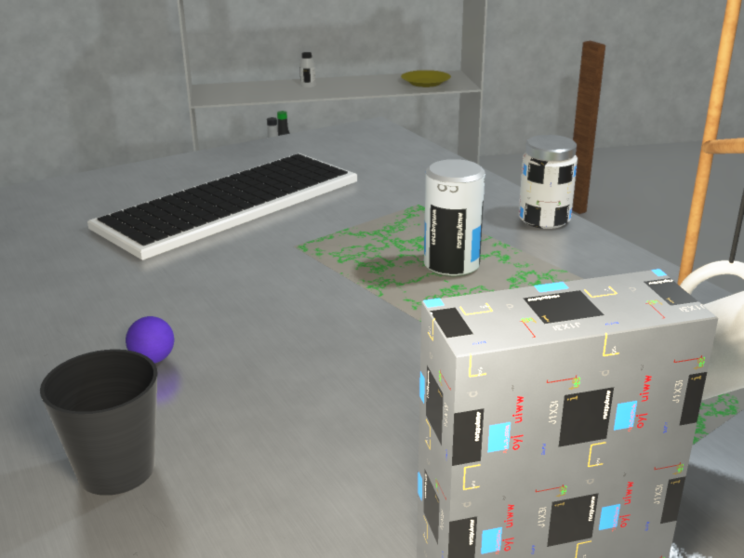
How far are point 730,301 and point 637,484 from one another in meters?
0.197

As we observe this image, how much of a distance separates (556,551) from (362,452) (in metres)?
0.217

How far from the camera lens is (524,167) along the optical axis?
109.4 centimetres

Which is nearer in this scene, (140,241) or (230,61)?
(140,241)

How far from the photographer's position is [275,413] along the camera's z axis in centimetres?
77.2

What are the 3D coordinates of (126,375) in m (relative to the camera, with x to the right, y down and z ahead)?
(-0.200, 0.079, 0.707)

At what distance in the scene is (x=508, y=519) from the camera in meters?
0.524

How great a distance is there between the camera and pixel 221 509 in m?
0.665

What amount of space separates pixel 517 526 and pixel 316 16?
10.283ft

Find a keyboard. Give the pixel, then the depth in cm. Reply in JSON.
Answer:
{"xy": [219, 205], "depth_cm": 115.0}

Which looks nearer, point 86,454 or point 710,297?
point 86,454

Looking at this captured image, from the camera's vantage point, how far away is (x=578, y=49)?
366.0cm

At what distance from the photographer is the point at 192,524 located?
2.137 ft

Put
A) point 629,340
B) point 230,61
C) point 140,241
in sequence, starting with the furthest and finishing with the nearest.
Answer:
point 230,61 → point 140,241 → point 629,340

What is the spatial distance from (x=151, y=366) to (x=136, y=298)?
0.963 feet

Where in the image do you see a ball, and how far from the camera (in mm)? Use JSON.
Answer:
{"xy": [151, 338], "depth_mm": 818}

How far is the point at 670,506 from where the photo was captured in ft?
1.823

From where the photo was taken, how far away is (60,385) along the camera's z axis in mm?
683

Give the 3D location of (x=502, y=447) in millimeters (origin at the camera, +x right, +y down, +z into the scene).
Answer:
(75, 97, 496)
